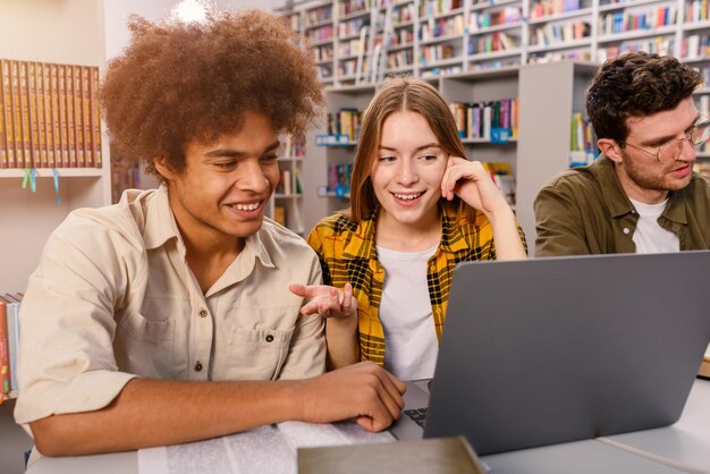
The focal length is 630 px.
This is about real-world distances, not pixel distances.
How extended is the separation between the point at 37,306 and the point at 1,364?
3.72 ft

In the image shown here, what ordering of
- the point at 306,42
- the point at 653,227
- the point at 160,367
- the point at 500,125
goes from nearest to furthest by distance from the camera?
the point at 160,367
the point at 306,42
the point at 653,227
the point at 500,125

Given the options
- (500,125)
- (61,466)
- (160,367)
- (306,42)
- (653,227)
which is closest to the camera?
(61,466)

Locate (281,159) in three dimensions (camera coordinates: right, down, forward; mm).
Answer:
(-733, -779, 6293)

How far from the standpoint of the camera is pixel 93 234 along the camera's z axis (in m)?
1.04

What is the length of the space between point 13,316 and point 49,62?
0.83 m

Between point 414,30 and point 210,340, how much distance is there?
8.74 metres

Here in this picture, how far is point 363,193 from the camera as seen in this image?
5.55ft

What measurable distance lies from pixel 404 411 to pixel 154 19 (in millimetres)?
914

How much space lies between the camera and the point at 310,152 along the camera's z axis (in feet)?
16.4

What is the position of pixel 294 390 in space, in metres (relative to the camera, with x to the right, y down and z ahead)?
(-0.09, 0.22, 0.89)

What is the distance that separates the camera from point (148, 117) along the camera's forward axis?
1.17 meters

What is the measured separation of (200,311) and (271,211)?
503 centimetres

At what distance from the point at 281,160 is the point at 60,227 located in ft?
17.4

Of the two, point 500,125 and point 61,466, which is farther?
point 500,125

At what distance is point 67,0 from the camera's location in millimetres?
2141

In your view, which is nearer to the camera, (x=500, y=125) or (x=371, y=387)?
(x=371, y=387)

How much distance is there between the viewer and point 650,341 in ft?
2.59

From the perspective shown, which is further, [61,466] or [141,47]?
[141,47]

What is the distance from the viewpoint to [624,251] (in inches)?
72.5

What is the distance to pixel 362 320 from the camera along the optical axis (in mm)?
1523

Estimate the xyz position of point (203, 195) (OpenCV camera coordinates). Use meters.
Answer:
(-0.27, -0.07, 1.12)

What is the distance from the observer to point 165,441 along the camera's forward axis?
829 mm
